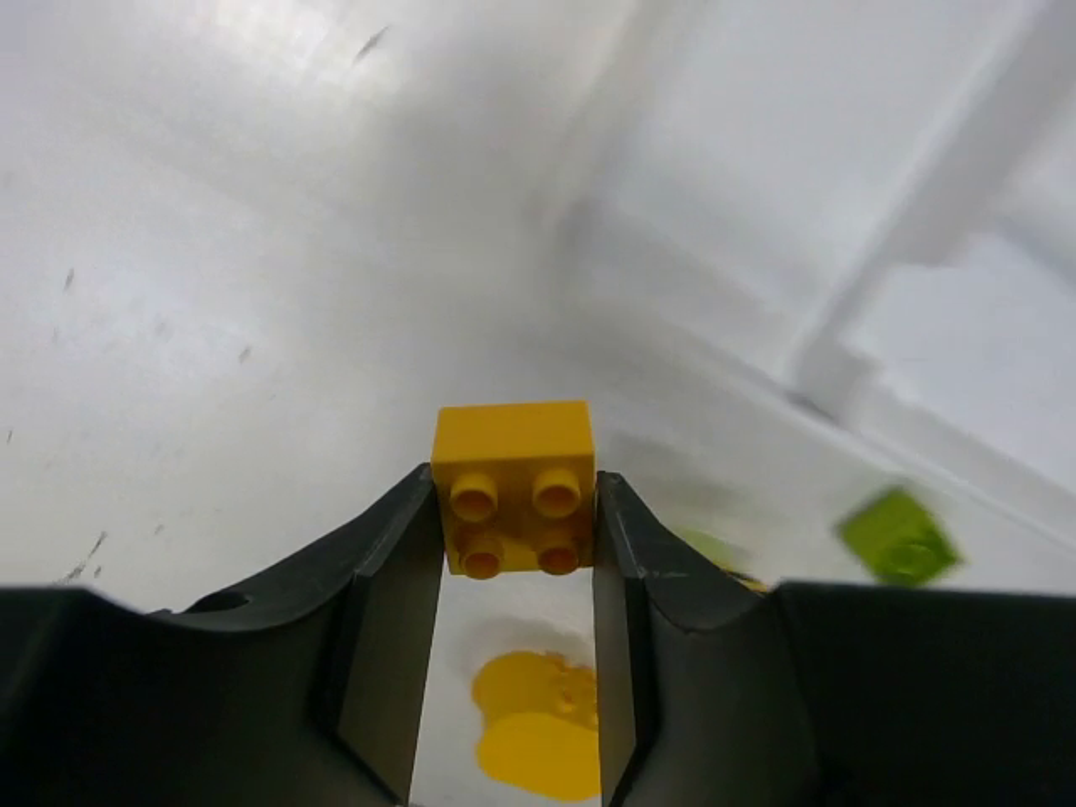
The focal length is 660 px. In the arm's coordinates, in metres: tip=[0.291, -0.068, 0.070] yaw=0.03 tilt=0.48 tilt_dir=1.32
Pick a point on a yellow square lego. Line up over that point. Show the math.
Yellow square lego: at (513, 463)
Spot straight below the gripper: (511, 483)
Offset right in the picture: about -0.002 m
Offset up in the picture: about 0.013 m
Picture right, in the arm's axes = (cos(yaw), sin(yaw)) = (cos(0.03), sin(0.03)) = (1.000, 0.030)
Picture up, in the arm's axes = (-sin(yaw), cos(yaw)) = (-0.030, 1.000)
Move = offset right * picture right + offset up * picture up = -0.002 * (1.000, 0.030) + 0.013 * (-0.030, 1.000) = (-0.002, 0.013) m
Target = tip + move = (0.291, -0.068) + (-0.002, 0.013) = (0.289, -0.055) m
Distance to move = sqrt((-0.002)^2 + 0.013^2) = 0.013 m
Lined up to begin with (within 0.02 m)? 0.013 < 0.02, so yes
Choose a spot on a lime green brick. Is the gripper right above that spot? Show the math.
Lime green brick: at (895, 533)
Spot straight below the gripper: (511, 483)
Offset right in the picture: about 0.151 m
Offset up in the picture: about -0.069 m
Picture right, in the arm's axes = (cos(yaw), sin(yaw)) = (cos(0.03), sin(0.03)) = (1.000, 0.030)
Picture up, in the arm's axes = (-sin(yaw), cos(yaw)) = (-0.030, 1.000)
Move = offset right * picture right + offset up * picture up = 0.151 * (1.000, 0.030) + (-0.069) * (-0.030, 1.000) = (0.153, -0.064) m
Target = tip + move = (0.291, -0.068) + (0.153, -0.064) = (0.444, -0.132) m
Distance to move = sqrt(0.153^2 + (-0.064)^2) = 0.166 m
Lined up (within 0.02 m)? 0.166 >= 0.02, so no
